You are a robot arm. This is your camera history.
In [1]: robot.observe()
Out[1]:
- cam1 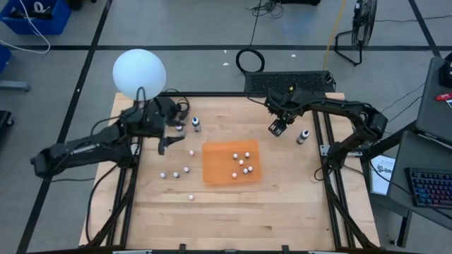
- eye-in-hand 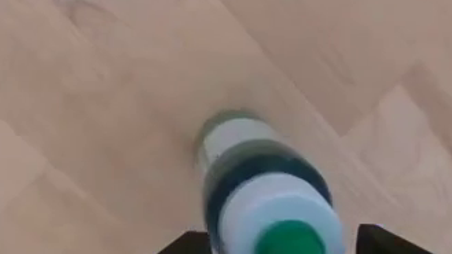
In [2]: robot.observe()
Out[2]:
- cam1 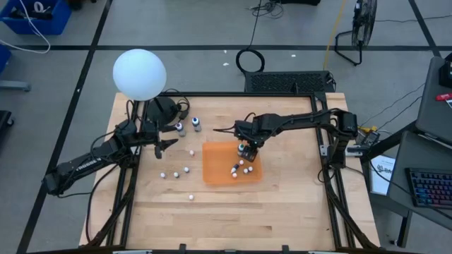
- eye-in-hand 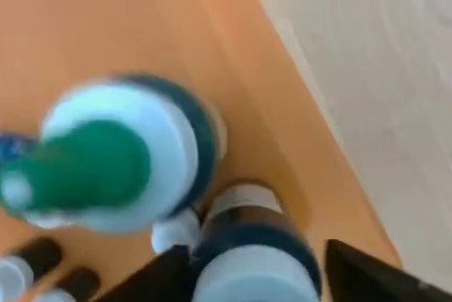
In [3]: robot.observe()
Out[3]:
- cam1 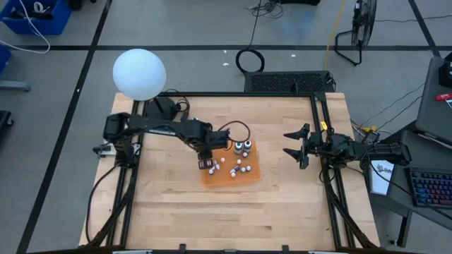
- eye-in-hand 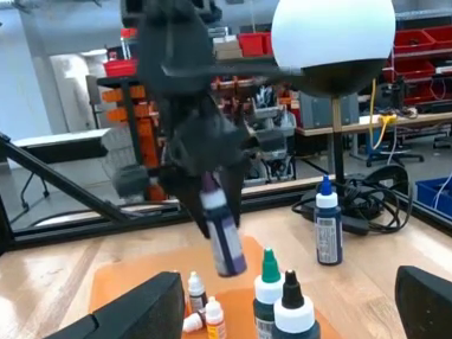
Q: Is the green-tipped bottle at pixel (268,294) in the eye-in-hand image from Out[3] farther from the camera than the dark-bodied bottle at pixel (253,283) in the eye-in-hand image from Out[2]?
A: Yes.
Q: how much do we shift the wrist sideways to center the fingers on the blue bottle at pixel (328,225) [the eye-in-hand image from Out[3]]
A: Right: 83 millimetres.
